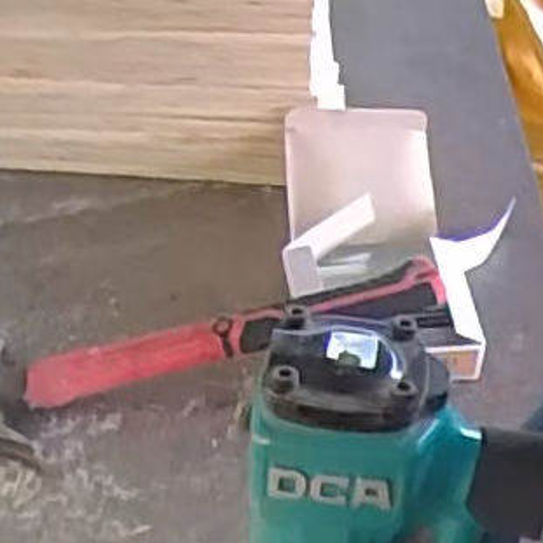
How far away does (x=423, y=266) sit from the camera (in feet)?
2.331

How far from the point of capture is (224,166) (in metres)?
0.936

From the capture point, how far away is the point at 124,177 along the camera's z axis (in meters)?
0.958

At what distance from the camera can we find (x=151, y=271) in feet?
2.737

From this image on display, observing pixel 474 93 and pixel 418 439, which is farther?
pixel 474 93

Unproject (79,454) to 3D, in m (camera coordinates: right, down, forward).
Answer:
(-0.125, 0.119, 0.694)

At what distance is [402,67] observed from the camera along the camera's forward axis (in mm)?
1084

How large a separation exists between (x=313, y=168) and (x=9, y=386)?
305mm

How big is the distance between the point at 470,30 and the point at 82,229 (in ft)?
1.587

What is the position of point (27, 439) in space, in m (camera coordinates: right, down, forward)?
(-0.154, 0.106, 0.675)

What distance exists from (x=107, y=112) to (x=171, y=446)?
13.70 inches

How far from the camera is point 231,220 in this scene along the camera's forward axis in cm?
88.0

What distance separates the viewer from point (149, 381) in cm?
72.6

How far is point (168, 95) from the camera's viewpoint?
2.973 ft

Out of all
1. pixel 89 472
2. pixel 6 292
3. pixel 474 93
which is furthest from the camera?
pixel 474 93

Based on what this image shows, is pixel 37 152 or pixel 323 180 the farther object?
pixel 37 152

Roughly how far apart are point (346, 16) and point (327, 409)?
89.7 centimetres

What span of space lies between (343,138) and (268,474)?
22.70 inches

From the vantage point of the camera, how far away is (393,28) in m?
1.136

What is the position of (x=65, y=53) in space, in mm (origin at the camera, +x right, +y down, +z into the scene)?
(-171, -181, 899)

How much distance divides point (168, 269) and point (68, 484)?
0.698 feet

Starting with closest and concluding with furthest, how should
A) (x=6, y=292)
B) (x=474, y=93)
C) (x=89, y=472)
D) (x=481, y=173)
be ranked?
(x=89, y=472) < (x=6, y=292) < (x=481, y=173) < (x=474, y=93)

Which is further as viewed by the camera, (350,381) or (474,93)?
(474,93)
